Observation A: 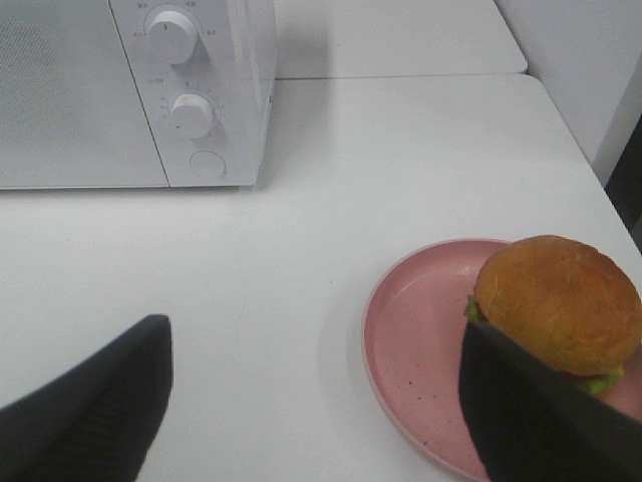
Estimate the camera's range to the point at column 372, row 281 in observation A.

Approx. 45.1cm.

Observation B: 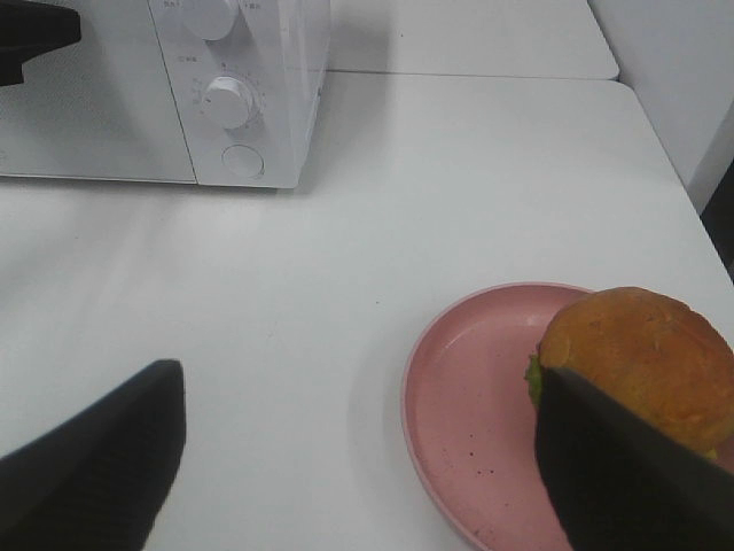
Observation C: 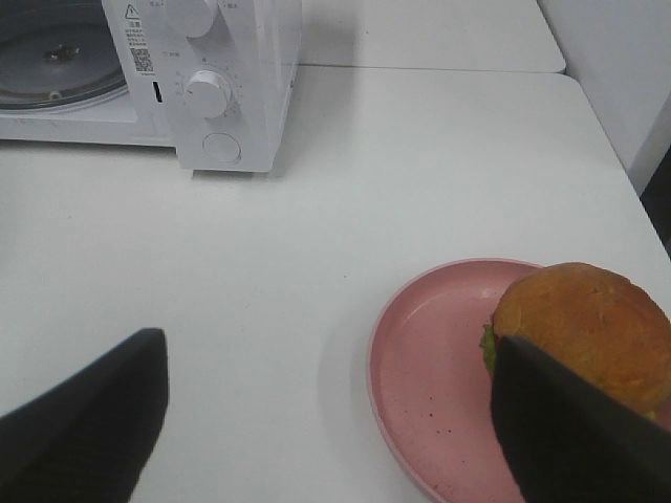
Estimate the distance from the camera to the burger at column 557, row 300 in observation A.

Approx. 32.0cm.

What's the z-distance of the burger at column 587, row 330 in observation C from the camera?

Approx. 29.3cm.

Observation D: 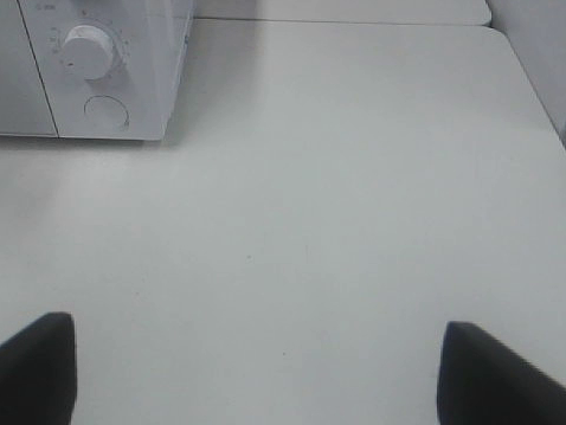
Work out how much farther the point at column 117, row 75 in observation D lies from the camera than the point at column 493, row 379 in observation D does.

Approx. 36.6cm.

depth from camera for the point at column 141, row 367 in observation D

Approx. 38.1cm.

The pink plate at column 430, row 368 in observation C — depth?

Approx. 38.1cm.

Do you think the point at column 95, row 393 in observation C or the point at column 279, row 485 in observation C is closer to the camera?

The point at column 95, row 393 in observation C.

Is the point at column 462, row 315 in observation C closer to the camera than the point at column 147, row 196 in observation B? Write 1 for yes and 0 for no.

1

